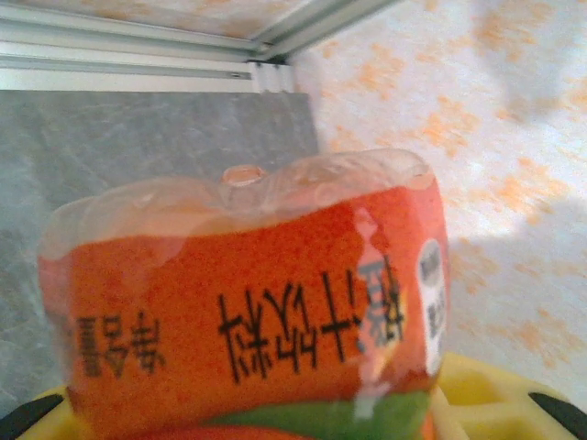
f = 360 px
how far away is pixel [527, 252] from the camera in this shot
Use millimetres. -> 331 millimetres.
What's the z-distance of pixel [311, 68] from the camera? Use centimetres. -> 44.1 centimetres.
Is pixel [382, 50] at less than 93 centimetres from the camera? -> Yes.
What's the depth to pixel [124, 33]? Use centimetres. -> 32.7 centimetres.
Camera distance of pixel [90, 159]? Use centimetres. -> 26.9 centimetres.
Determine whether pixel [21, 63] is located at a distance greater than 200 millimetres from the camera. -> Yes.
